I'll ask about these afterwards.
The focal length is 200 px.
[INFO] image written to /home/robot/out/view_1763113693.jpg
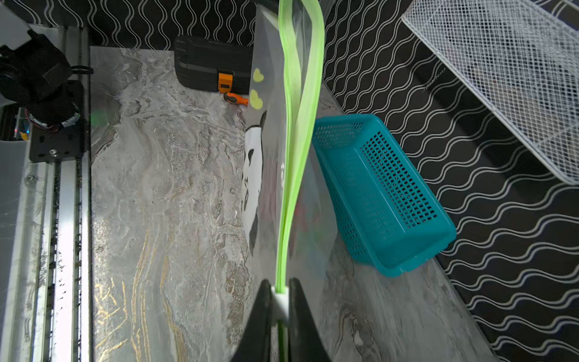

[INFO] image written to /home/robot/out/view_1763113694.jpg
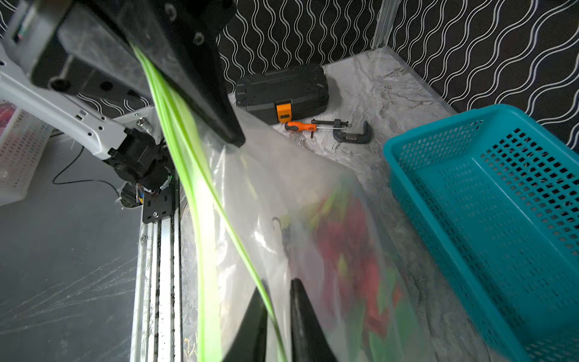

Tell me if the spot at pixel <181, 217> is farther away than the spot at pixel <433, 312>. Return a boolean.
true
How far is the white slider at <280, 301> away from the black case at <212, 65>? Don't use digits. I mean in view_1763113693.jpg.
fifty-nine centimetres
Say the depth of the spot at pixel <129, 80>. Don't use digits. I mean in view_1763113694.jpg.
nine centimetres
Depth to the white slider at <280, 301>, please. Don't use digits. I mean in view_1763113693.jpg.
eight centimetres
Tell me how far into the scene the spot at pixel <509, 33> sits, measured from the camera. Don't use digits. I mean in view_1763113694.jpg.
forty-one centimetres
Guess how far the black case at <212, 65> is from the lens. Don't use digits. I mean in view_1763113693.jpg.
fifty-four centimetres
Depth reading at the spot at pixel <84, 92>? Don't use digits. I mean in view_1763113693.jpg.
forty-five centimetres
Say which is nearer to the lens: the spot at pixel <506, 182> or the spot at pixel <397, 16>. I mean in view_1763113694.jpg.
the spot at pixel <506, 182>
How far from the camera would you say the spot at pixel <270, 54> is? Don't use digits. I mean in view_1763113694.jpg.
sixty-seven centimetres
